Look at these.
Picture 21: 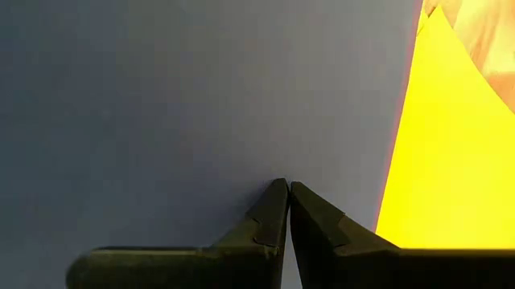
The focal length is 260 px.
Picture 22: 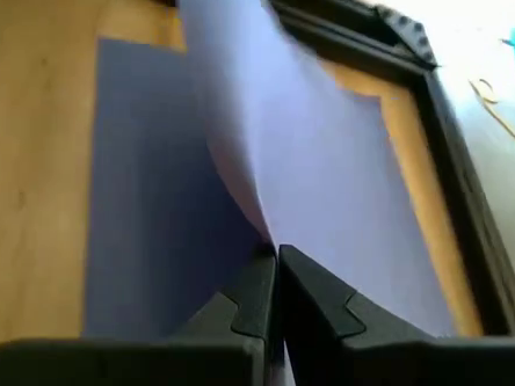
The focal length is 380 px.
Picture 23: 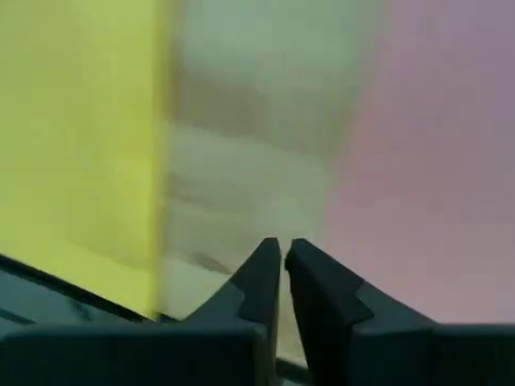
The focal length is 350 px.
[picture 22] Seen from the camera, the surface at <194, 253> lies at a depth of 19.7 cm.
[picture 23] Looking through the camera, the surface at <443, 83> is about 13.9 cm away.
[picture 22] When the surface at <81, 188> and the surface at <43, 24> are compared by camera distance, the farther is the surface at <43, 24>.
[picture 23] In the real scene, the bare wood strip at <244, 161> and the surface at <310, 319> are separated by 11.0 cm, point to point.
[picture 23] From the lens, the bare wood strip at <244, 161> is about 18.2 cm away.
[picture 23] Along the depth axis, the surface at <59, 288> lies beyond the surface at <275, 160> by 10.5 cm.
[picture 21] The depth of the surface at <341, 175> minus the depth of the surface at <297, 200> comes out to 2.8 cm.
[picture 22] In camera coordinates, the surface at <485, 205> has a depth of 30.8 cm.
